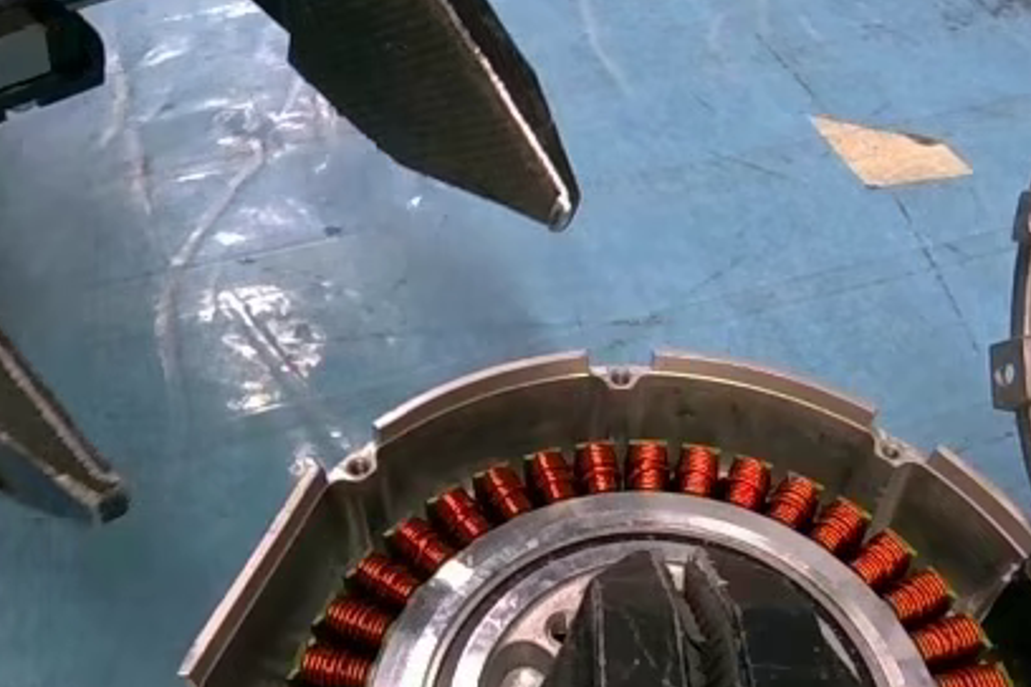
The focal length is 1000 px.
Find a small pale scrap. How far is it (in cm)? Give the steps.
Pixel: (885, 160)
Opposite edges: (831, 147), (962, 175)
Apparent size = √((962 - 831)² + (175 - 147)²) = 134 px
Physical size ≈ 2.7 cm
Distance from the camera = focal length × physical size / apparent size = 1000 × 2.7 / 134 = 20.1 cm
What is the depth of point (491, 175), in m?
0.127
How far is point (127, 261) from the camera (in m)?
0.184
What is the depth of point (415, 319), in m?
0.177
